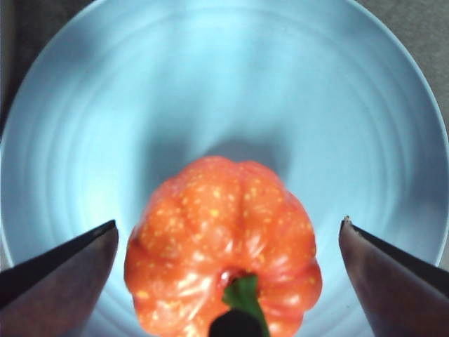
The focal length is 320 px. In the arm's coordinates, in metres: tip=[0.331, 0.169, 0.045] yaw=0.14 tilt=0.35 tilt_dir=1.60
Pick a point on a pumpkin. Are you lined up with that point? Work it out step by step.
Pumpkin: pixel (224, 239)
Going straight down, the gripper lands at: (229, 228)
Offset right in the image ~ -0.003 m
Offset up in the image ~ 0.001 m
Image right, in the arm's axes = (cos(yaw), sin(yaw)) = (cos(0.14), sin(0.14)) = (0.990, 0.140)
Image up, in the arm's axes = (-sin(yaw), cos(yaw)) = (-0.140, 0.990)
Move = offset right * image right + offset up * image up = -0.003 * (0.990, 0.140) + 0.001 * (-0.140, 0.990) = (-0.003, 0.001) m
Goal = tip + move = (0.331, 0.169) + (-0.003, 0.001) = (0.328, 0.170) m
Length of the move = sqrt((-0.003)**2 + 0.001**2) = 0.003 m
Lined up (within 0.02 m)? 0.003 < 0.02, so yes
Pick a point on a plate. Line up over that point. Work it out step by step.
Plate: pixel (224, 84)
Going straight down, the gripper lands at: (229, 228)
Offset right in the image ~ -0.002 m
Offset up in the image ~ 0.068 m
Image right, in the arm's axes = (cos(yaw), sin(yaw)) = (cos(0.14), sin(0.14)) = (0.990, 0.140)
Image up, in the arm's axes = (-sin(yaw), cos(yaw)) = (-0.140, 0.990)
Move = offset right * image right + offset up * image up = -0.002 * (0.990, 0.140) + 0.068 * (-0.140, 0.990) = (-0.012, 0.067) m
Goal = tip + move = (0.331, 0.169) + (-0.012, 0.067) = (0.319, 0.236) m
Length of the move = sqrt((-0.012)**2 + 0.067**2) = 0.068 m
Lined up already (within 0.02 m)? 0.068 >= 0.02, so no
